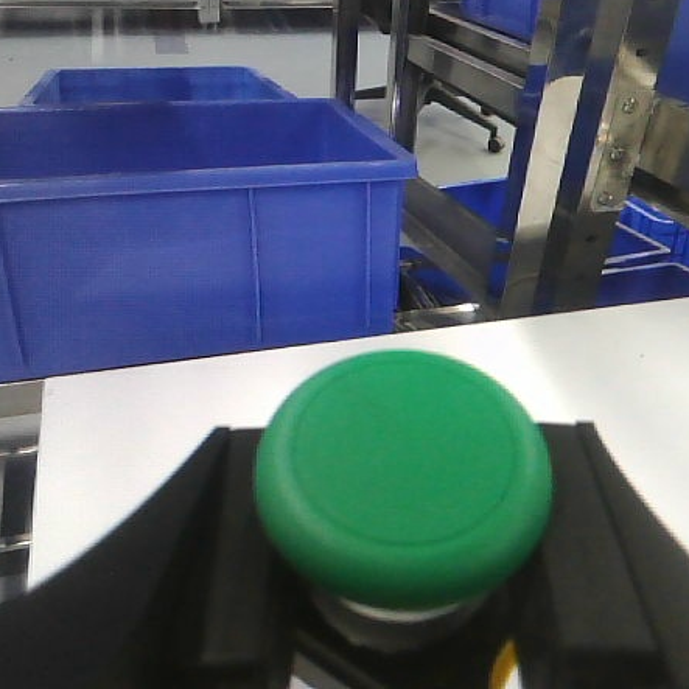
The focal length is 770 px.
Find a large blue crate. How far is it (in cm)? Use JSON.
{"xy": [139, 83], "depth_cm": 127.3}
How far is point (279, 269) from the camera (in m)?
0.667
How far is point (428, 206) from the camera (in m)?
1.042
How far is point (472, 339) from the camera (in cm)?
65.2
